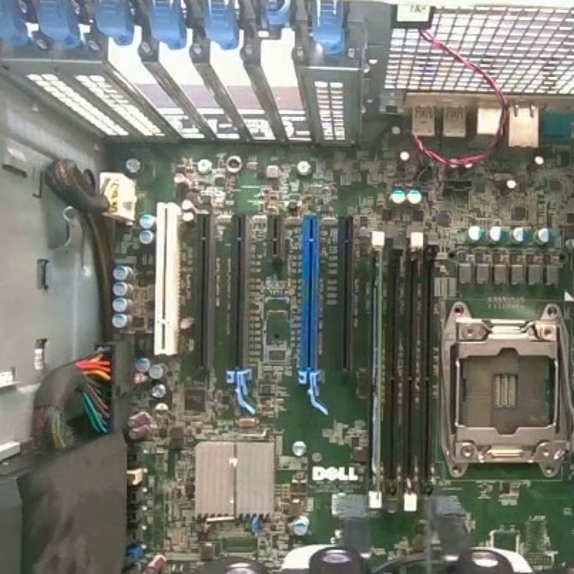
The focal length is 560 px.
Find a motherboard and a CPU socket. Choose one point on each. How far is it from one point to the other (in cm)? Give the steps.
Motherboard: pixel (358, 324), depth ≈ 33.6 cm
CPU socket: pixel (506, 413), depth ≈ 33.5 cm
Gap in the image plane ≈ 10.4 cm
Depth gap = 33.6 - 33.5 = 0.1 cm
Straight-line distance = sqrt(gap in the image plane^2 + depth gap^2) = sqrt(10.4^2 + 0.1^2) = 10.4 cm
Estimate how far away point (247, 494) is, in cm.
32.6
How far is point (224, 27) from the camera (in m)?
0.215
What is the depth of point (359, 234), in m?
0.336
